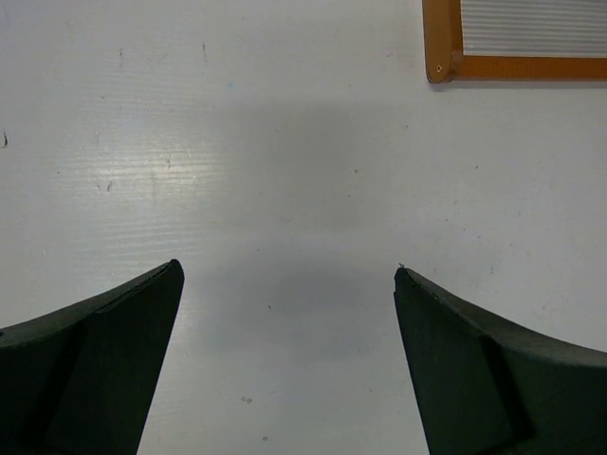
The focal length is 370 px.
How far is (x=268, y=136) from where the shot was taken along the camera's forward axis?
12.46 inches

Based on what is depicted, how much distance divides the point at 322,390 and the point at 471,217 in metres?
0.216

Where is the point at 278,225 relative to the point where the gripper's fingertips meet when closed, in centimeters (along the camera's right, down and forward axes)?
(-1.5, -2.2, 17.3)

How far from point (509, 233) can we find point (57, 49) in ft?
1.407

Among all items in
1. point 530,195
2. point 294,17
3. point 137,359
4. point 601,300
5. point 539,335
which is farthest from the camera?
point 601,300

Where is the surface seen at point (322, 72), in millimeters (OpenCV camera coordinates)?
(18, -138, 323)

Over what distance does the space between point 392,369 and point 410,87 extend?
264mm

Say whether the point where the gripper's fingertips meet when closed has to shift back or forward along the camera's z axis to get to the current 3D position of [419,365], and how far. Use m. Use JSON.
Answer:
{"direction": "back", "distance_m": 0.031}

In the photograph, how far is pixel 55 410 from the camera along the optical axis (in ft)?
0.245

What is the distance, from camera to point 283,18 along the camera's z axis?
1.030ft

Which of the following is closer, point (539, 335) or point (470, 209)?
point (539, 335)

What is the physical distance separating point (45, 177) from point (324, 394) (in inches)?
11.68

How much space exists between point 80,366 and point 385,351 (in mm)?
307

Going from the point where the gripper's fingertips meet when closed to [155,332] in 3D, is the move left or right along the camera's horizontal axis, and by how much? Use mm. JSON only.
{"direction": "left", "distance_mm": 43}

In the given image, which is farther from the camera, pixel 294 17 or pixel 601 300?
pixel 601 300

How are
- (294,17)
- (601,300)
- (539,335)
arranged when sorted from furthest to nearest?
(601,300)
(294,17)
(539,335)

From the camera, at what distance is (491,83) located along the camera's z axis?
0.356 metres

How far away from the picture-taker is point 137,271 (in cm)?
30.1

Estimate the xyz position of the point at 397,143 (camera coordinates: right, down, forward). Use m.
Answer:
(0.088, -0.079, 0.340)

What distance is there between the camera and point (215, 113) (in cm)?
30.7

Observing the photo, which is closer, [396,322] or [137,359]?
[137,359]

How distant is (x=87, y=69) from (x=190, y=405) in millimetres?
286

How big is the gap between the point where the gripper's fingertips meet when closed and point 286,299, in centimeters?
18.3

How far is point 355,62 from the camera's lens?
32.8cm

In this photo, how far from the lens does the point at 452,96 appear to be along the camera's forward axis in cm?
34.8

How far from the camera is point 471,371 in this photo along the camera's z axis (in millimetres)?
82

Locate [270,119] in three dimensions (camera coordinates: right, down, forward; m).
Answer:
(-0.027, -0.094, 0.316)
